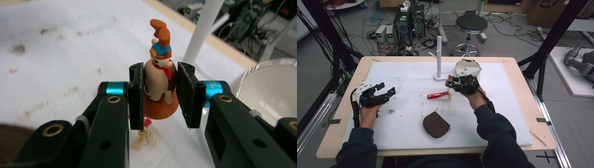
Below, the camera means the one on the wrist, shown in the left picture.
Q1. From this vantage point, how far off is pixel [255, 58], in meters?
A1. 1.450 meters.

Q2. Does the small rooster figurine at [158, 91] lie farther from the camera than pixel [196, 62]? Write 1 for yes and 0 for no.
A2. 0

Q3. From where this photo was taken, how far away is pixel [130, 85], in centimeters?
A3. 8.6 centimeters.

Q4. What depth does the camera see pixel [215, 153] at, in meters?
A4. 0.073 meters.

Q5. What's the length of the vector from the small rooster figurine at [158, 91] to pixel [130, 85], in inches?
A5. 1.4 inches.

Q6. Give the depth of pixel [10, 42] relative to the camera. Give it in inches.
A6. 11.4 inches.

